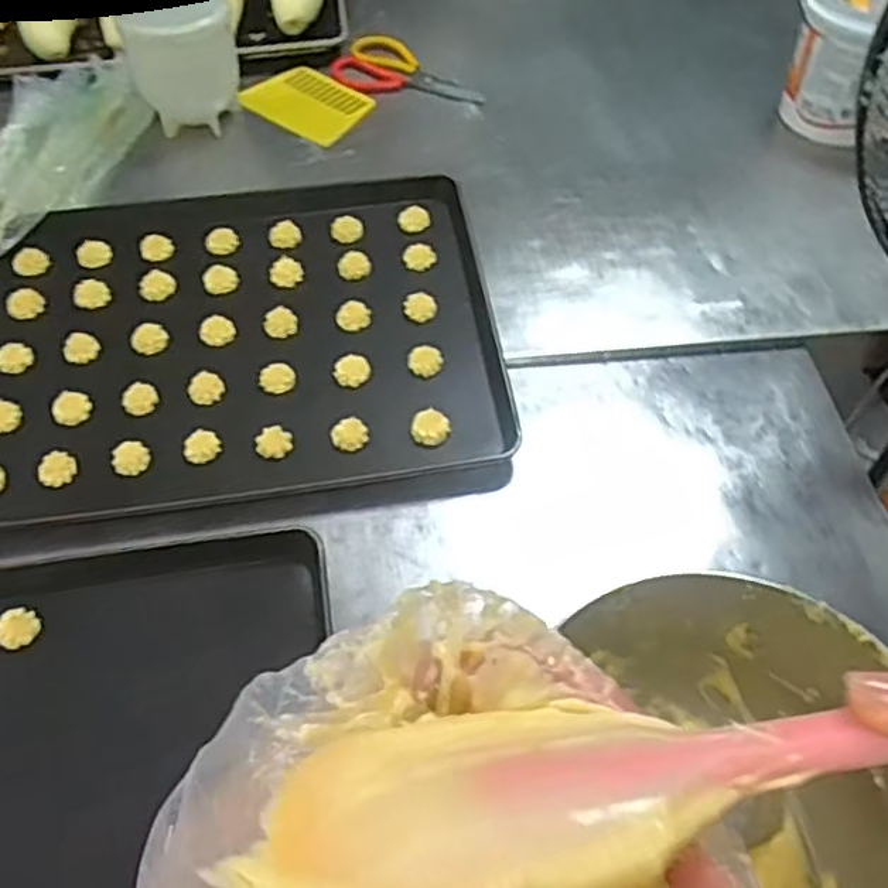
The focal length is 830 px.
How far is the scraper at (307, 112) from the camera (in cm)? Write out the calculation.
Edge pixels: (238, 95), (375, 105)
Physical size across the view ≈ 18.3 cm
Apparent size = sqrt((375 - 238)^2 + (105 - 95)^2) = 137 px
Distance = focal length * physical size / apparent size = 830 * 18.3 / 137 = 110.9 cm
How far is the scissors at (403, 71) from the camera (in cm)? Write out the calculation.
Edge pixels: (332, 77), (481, 95)
Physical size across the view ≈ 20.6 cm
Apparent size = sqrt((481 - 332)^2 + (95 - 77)^2) = 150 px
Distance = focal length * physical size / apparent size = 830 * 20.6 / 150 = 114.0 cm
